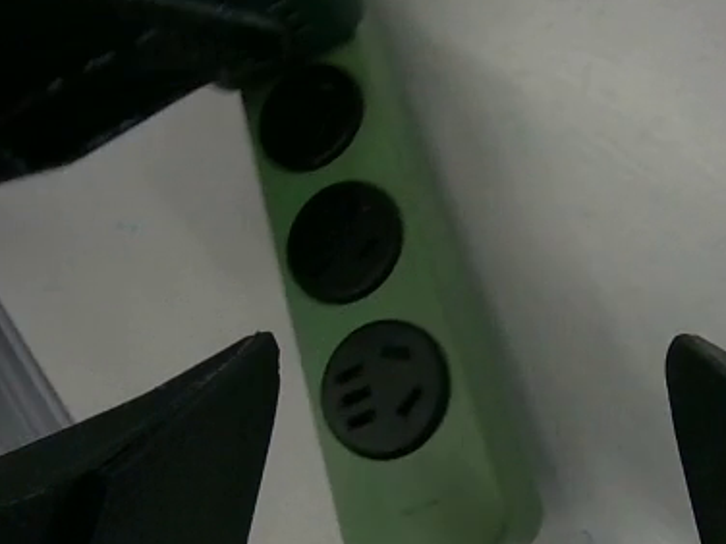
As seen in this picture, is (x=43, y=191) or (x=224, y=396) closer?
(x=224, y=396)

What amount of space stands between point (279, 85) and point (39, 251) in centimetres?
22.6

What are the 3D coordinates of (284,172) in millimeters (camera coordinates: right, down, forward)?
(-23, -30, 237)

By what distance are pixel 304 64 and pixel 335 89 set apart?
1.5 cm

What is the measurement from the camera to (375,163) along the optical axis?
0.731 feet

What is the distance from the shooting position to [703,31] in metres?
0.23

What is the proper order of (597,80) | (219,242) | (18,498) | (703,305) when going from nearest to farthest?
(18,498), (703,305), (597,80), (219,242)

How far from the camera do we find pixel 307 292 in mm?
221

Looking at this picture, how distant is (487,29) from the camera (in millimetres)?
282

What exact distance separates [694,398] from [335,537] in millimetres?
188

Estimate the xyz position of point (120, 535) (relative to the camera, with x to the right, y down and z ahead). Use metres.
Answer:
(-0.026, 0.029, 0.088)

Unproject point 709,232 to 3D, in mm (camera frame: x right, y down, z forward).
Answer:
(107, -12, 223)

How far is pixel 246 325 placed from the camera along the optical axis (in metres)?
0.33

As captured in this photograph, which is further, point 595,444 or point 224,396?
point 595,444

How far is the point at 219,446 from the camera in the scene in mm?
120

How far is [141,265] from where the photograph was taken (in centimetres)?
36.9

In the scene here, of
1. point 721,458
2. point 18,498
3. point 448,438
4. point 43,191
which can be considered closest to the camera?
point 18,498

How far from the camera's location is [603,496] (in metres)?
0.23

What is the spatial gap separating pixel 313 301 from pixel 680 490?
0.402 ft

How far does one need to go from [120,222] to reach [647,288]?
0.839 ft

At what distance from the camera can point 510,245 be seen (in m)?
0.26

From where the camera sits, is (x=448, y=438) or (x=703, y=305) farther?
(x=703, y=305)

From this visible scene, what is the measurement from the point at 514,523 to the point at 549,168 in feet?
0.41
